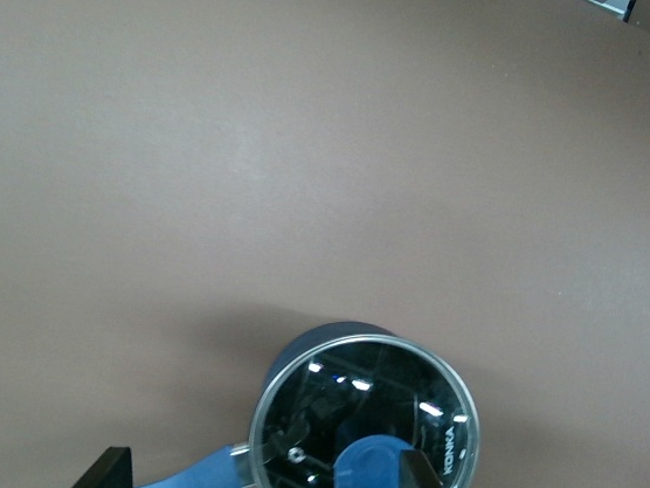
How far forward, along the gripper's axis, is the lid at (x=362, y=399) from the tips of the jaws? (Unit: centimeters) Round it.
The lid at (x=362, y=399) is 17 cm ahead.

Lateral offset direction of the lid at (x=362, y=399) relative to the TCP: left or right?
From what I can see, right.

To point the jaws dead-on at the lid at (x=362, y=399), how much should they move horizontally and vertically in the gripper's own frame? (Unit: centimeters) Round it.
The gripper should go 6 cm right and 4 cm down.

